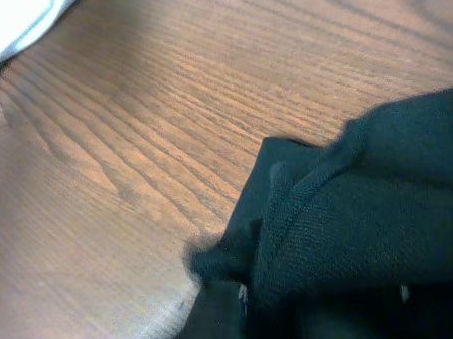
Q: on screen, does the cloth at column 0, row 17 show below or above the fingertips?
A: above
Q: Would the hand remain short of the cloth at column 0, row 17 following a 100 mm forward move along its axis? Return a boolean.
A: true
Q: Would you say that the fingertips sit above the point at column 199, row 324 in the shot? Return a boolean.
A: true
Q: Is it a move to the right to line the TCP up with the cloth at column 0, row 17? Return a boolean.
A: false
